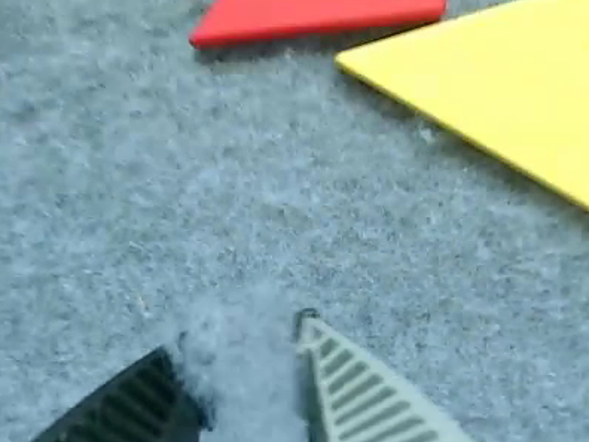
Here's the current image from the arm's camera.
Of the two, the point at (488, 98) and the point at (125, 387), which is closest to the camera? the point at (125, 387)
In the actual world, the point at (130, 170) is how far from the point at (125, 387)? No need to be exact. 99 millimeters
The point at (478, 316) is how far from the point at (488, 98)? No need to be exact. 59 millimeters
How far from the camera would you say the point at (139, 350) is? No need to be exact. 201 millimeters
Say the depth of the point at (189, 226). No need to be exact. 196 millimeters
